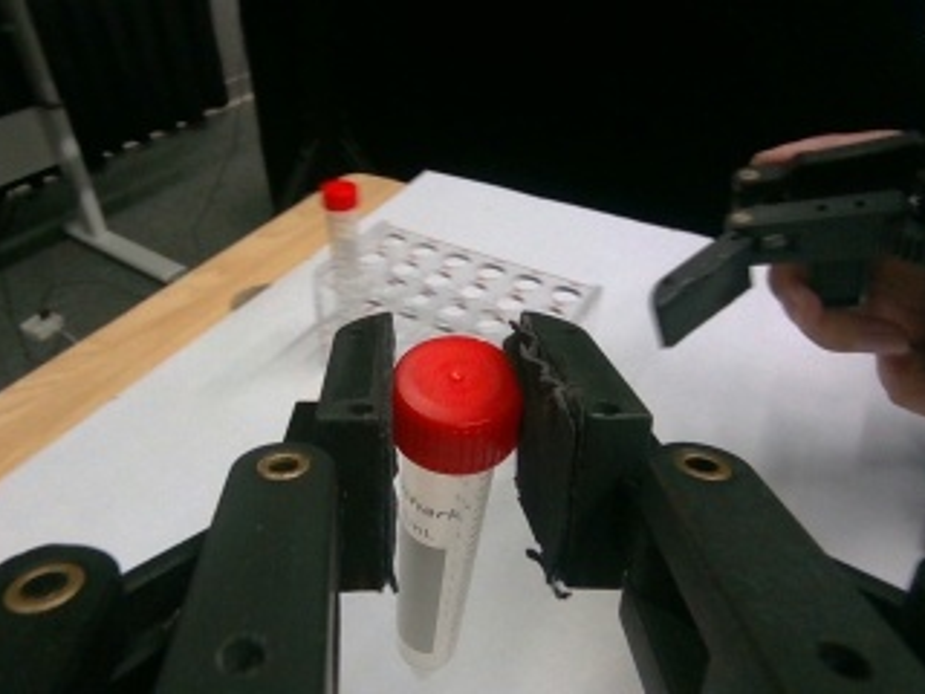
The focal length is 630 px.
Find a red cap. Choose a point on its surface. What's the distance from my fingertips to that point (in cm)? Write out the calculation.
Where the fingertips would meet: at (453, 384), depth ≈ 11.2 cm
Red cap: at (458, 403), depth ≈ 9.0 cm
Forward = object depth - fingertip depth = 9.0 - 11.2 = -2.2 cm
Right of the fingertips ≈ -0.2 cm
Down from the fingertips ≈ 0.1 cm
Distance = √(forward² + right² + down²) = √((-2.2)² + (-0.2)² + 0.1²) = 2.2 cm
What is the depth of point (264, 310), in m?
0.472
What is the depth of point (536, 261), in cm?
51.6
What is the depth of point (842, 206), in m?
0.199
